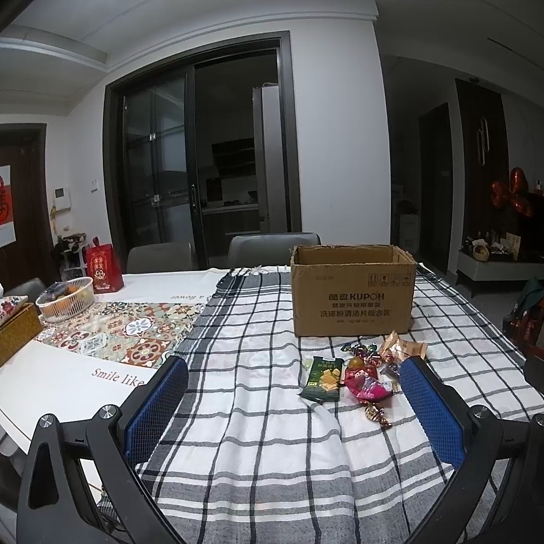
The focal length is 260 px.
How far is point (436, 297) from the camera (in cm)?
63.2
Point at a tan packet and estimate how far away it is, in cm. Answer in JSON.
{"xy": [406, 347], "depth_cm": 39.8}
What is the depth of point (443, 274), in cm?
277.6
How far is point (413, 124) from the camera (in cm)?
300.6
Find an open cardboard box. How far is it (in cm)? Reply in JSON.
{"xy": [353, 288], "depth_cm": 45.7}
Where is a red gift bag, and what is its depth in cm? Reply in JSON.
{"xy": [103, 268], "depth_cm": 78.6}
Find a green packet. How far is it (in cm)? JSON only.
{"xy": [323, 378], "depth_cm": 36.7}
